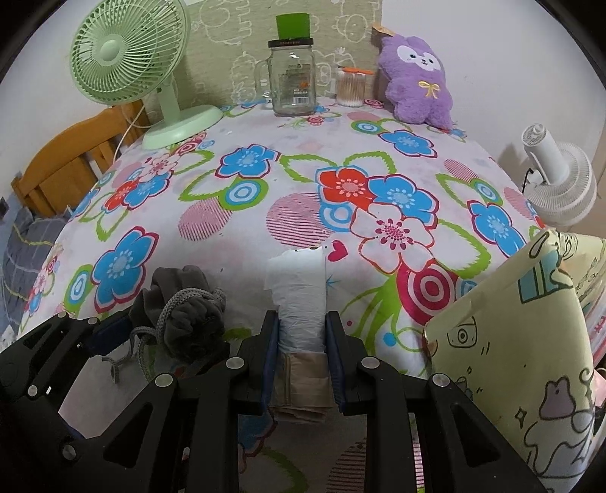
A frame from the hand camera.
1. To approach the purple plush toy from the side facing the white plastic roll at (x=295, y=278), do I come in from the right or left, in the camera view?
left
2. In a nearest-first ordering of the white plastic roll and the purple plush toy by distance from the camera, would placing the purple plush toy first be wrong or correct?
wrong
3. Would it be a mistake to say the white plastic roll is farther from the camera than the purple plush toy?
yes
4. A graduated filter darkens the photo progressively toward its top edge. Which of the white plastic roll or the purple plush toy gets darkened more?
the purple plush toy
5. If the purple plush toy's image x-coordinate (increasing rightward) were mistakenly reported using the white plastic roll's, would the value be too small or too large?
too small
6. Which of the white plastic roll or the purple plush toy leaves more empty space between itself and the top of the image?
the white plastic roll
